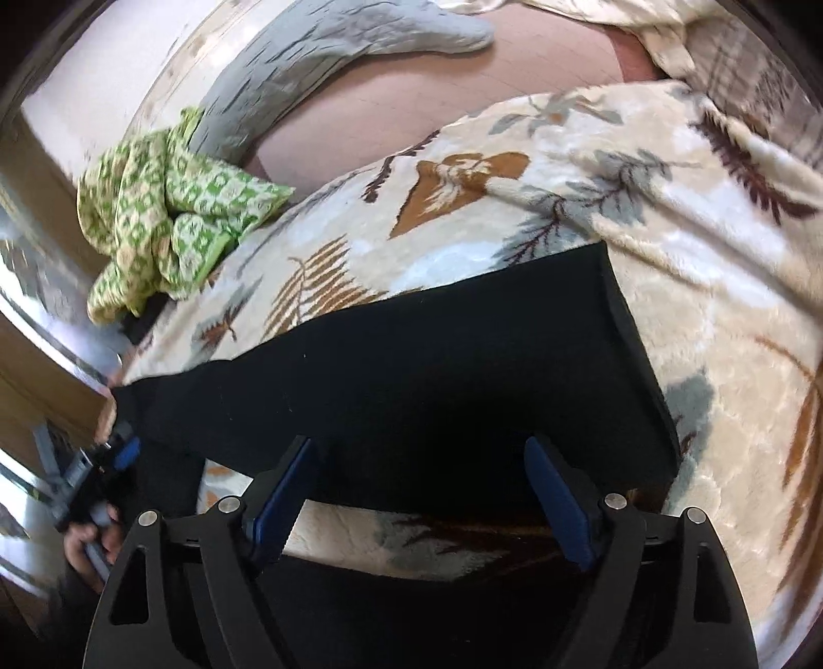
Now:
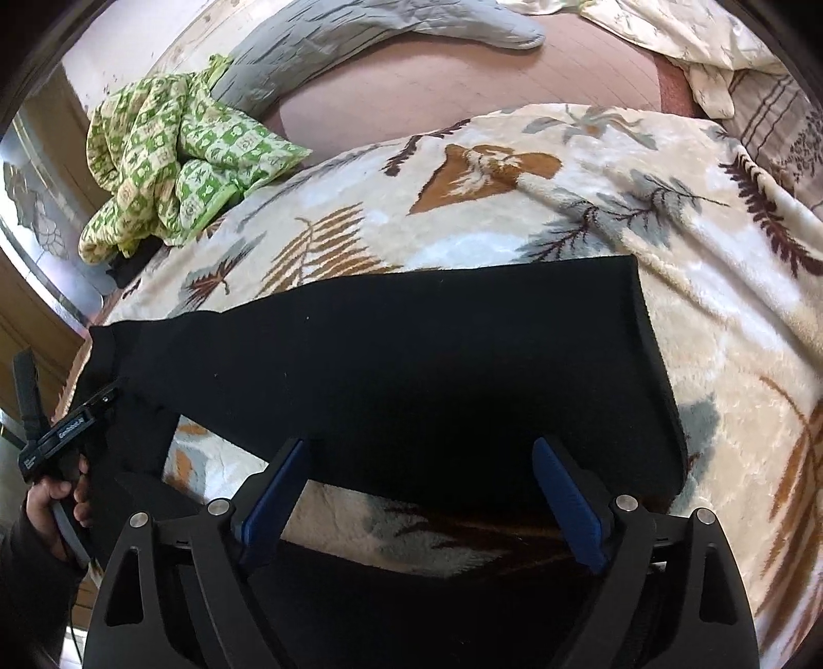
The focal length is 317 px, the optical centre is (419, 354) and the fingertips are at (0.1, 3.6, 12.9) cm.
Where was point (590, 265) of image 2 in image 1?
[562, 260]
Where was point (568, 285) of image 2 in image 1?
[542, 284]
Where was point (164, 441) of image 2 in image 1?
[192, 484]
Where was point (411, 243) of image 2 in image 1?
[393, 267]
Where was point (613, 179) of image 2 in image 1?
[580, 165]
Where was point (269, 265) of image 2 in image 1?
[269, 308]
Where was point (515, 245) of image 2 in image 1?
[490, 251]
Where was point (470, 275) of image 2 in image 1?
[450, 290]
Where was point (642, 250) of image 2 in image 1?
[614, 233]
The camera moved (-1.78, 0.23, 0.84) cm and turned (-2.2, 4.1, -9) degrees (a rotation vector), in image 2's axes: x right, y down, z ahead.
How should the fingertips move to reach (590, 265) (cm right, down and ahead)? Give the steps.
Match in image 1: (562, 260)
Lens distortion: too large to triangulate
Estimated depth: about 13.8 cm
Right of the camera: about 8.6 cm
Down from the camera: about -4.5 cm
From the fingertips = (right, down, depth) - fingertips = (8.6, -4.5, 13.8) - (0.1, 3.6, 12.9) = (8.5, -8.1, 0.9) cm
Is that point where the fingertips would close? no
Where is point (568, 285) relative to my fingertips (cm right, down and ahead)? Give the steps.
Match in image 1: (542, 284)
Lens distortion: too large to triangulate
Estimated depth: about 13.5 cm
Right of the camera: about 7.0 cm
Down from the camera: about -3.2 cm
From the fingertips = (right, down, depth) - fingertips = (7.0, -3.2, 13.5) - (0.1, 3.6, 12.9) = (6.9, -6.8, 0.6) cm
Is that point where the fingertips would close? no
